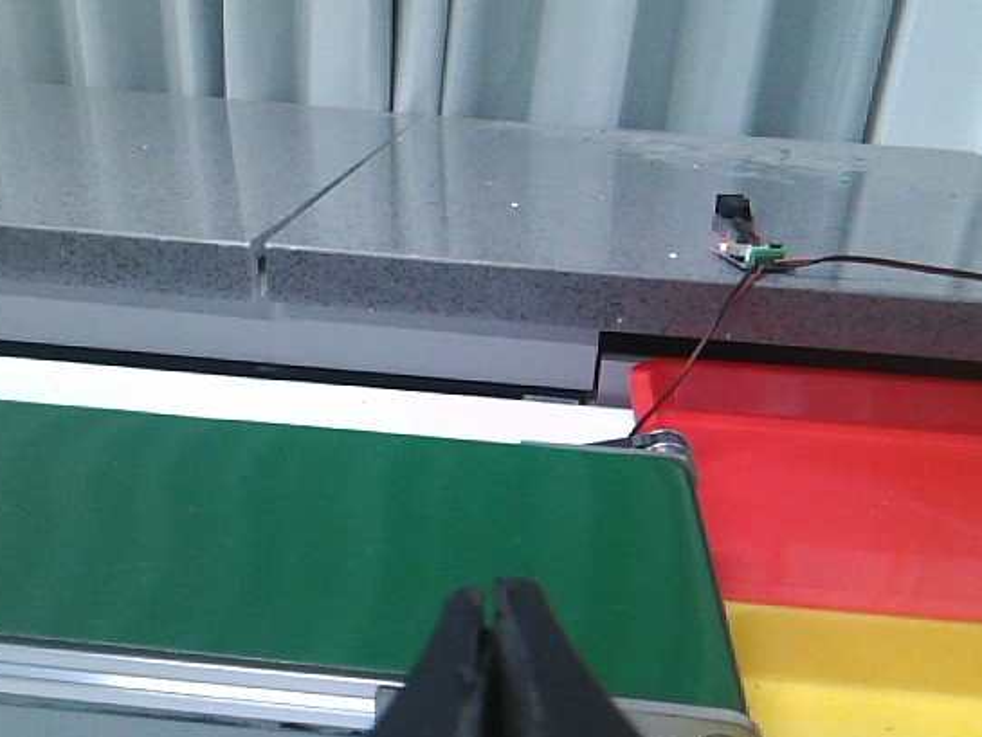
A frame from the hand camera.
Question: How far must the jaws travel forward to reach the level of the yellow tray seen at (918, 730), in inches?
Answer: About 7.3 in along the axis.

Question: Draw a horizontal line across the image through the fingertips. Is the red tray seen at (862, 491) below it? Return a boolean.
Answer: False.

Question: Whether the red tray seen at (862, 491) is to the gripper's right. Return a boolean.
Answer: True

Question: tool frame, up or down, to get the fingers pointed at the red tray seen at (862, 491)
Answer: To aim directly at the red tray seen at (862, 491), the end effector must shift, in its own frame, down.

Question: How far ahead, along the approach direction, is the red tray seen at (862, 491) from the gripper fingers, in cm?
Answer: 36.8 cm more.

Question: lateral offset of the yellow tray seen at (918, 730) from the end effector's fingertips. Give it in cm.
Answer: For the yellow tray seen at (918, 730): 16.3 cm to the right.

